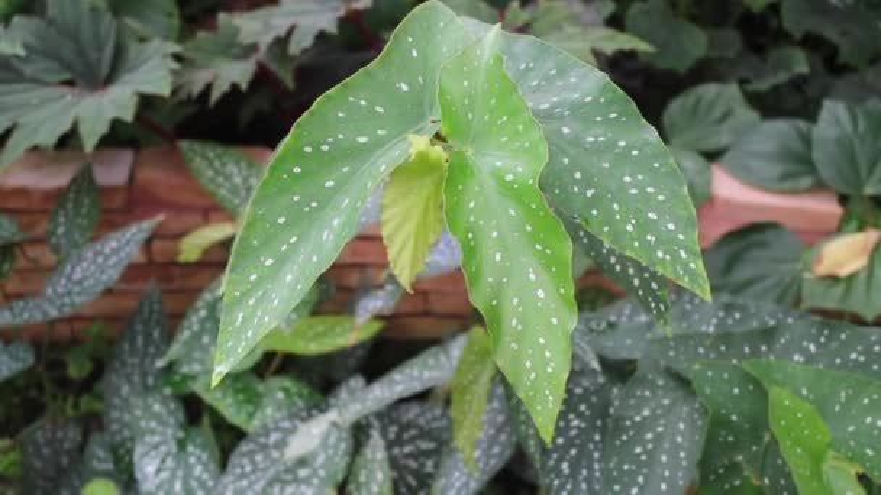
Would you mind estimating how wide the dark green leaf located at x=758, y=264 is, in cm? I'd say 5.7 cm.
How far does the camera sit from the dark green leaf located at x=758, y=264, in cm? Roughly 86.3 cm.
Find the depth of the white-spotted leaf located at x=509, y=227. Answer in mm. Roughly 603 mm from the viewpoint.
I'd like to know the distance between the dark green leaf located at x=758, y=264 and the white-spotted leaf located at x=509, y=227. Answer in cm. Just about 30.2 cm.
